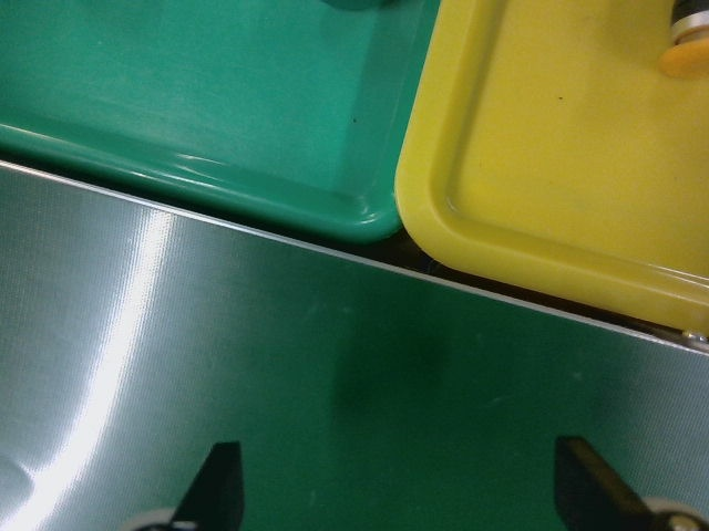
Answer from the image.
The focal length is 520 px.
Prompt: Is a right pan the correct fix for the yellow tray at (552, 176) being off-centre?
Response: Yes.

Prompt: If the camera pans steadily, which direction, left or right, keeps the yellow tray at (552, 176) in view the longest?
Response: Right.

